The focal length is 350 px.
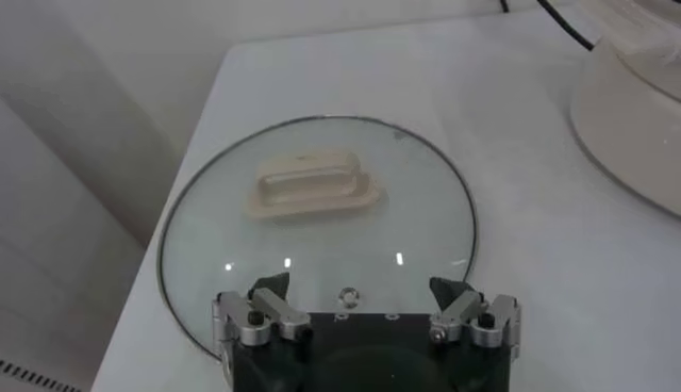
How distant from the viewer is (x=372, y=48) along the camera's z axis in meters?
0.52

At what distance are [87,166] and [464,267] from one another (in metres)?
0.79

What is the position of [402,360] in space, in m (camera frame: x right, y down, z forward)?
(0.023, 0.063, 0.134)

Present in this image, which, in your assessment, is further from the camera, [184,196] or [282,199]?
[184,196]

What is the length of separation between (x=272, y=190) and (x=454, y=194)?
163 mm

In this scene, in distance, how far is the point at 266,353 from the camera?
0.14 metres

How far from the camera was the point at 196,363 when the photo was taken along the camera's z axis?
0.25 metres

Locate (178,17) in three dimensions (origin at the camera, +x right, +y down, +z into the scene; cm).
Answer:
(-25.2, -27.6, 53.3)

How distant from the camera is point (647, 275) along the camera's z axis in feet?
0.85

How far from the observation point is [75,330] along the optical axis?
0.54m

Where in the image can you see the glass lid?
(320,230)

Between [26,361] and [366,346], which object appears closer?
[366,346]

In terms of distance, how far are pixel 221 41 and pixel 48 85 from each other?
1.048 ft

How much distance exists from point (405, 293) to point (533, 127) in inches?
9.42

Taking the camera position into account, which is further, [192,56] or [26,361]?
[192,56]

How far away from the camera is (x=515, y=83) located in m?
0.42

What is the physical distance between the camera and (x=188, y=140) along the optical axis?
2.281 feet

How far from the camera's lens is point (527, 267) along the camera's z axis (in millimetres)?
273
